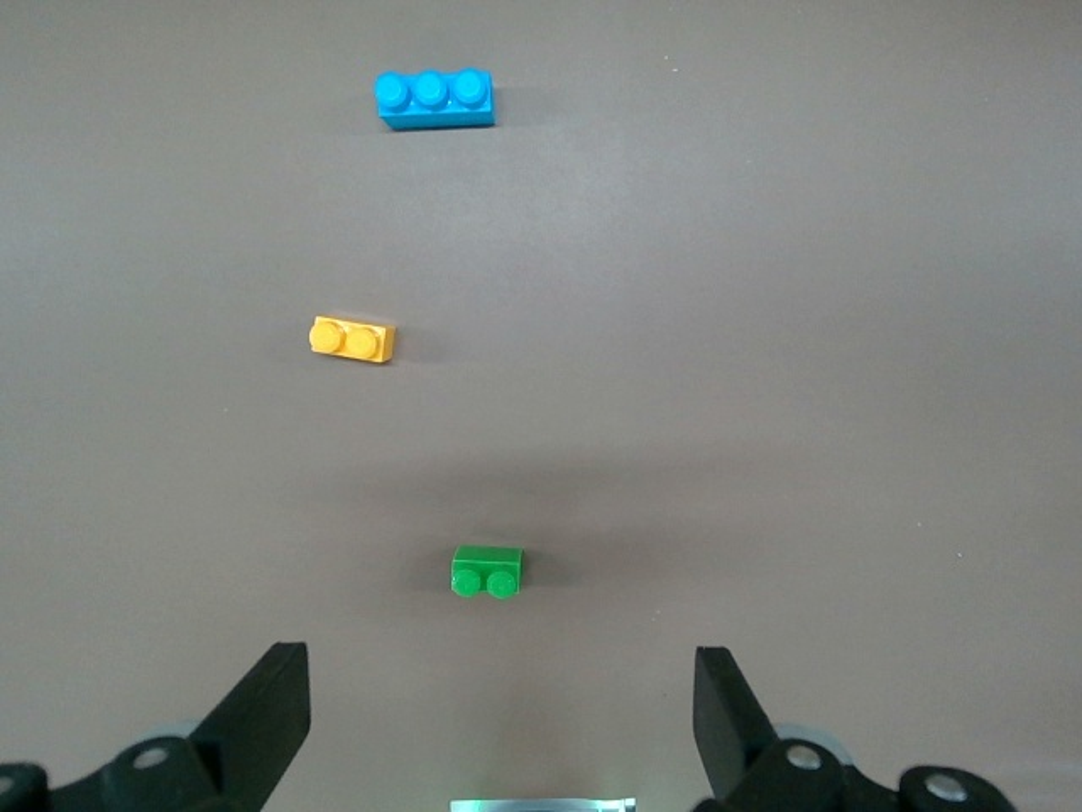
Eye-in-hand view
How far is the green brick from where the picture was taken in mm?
598 mm
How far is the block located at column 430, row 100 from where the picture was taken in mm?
529 mm
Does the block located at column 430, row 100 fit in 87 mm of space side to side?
yes
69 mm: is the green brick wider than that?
no
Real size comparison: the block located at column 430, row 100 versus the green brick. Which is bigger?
the block
